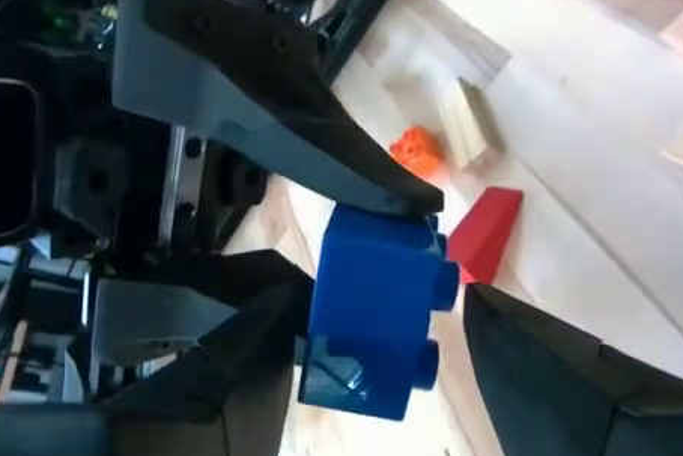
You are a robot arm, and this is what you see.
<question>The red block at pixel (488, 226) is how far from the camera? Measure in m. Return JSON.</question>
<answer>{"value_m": 0.286}</answer>
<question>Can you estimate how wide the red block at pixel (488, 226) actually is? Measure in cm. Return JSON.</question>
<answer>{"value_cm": 3.0}</answer>
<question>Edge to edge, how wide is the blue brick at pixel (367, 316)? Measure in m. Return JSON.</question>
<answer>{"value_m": 0.022}</answer>
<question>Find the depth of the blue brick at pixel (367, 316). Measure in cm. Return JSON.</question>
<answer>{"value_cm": 9.2}</answer>
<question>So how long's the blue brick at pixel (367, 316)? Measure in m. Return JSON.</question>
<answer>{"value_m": 0.039}</answer>
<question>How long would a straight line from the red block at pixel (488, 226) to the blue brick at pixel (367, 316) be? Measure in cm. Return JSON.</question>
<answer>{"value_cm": 21.2}</answer>
